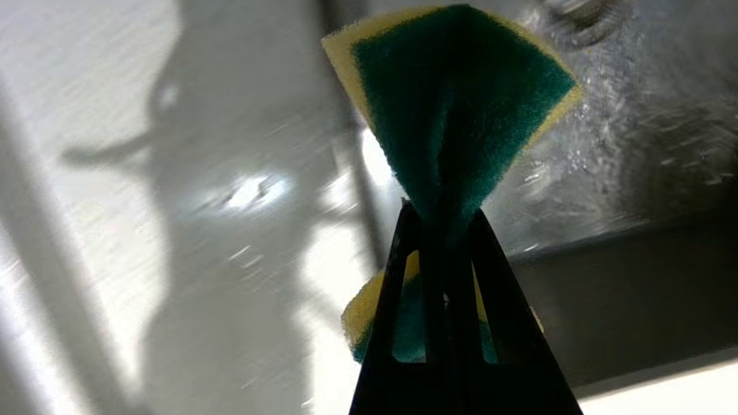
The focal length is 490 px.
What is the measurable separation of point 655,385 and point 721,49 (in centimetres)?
37.5

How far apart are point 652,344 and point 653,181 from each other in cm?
22.4

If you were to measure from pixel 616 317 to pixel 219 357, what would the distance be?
0.333 metres

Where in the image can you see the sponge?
[452, 100]

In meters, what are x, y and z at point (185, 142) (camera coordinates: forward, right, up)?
(0.238, -0.086, 0.030)

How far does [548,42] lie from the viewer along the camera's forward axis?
0.479 m

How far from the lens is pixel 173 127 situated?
0.236 m

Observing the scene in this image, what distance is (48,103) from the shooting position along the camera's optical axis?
224mm

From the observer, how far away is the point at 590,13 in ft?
1.563

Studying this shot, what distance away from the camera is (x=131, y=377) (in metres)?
0.257

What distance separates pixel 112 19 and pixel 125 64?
0.75 inches

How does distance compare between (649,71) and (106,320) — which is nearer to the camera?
(106,320)

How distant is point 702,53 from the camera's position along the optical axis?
0.501m

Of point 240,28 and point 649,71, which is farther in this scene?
point 649,71

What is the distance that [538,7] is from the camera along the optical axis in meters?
0.470

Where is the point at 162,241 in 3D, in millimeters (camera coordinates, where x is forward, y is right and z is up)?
(246, -101, -17)

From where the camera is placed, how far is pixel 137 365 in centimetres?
25.7
